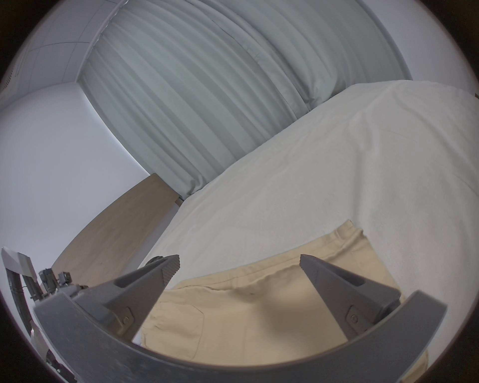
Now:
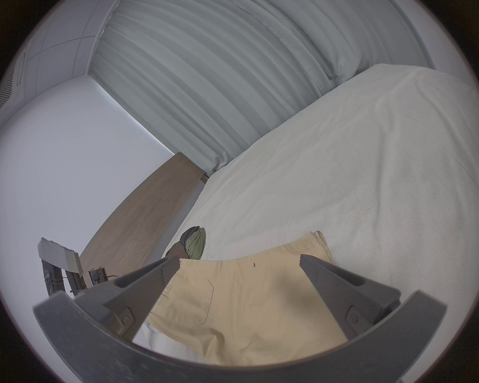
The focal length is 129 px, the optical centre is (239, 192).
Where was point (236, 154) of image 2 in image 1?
[211, 178]
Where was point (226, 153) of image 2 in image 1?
[202, 177]
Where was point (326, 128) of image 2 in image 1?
[297, 151]
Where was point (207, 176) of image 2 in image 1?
[182, 199]
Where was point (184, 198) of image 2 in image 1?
[156, 222]
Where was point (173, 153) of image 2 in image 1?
[148, 174]
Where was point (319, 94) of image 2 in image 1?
[295, 118]
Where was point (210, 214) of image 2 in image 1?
[176, 242]
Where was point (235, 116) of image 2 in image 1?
[211, 140]
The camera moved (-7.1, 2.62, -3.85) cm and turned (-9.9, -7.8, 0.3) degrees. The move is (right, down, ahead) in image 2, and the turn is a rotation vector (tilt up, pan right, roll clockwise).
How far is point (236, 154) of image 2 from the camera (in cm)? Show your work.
Same point in image 1: (211, 178)
Lens distortion: small
With the camera's turn undone = (211, 178) rotated by (9.9, 7.8, -0.3) degrees = (228, 155)
Disparity in x = 228 - 236 = -8 px, too small to triangulate
Estimated depth ≈ 128.1 cm
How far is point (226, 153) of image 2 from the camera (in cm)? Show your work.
Same point in image 1: (202, 177)
Lens distortion: small
With the camera's turn undone = (202, 177) rotated by (9.9, 7.8, -0.3) degrees = (219, 155)
Disparity in x = 219 - 226 = -7 px, too small to triangulate
Estimated depth ≈ 130.7 cm
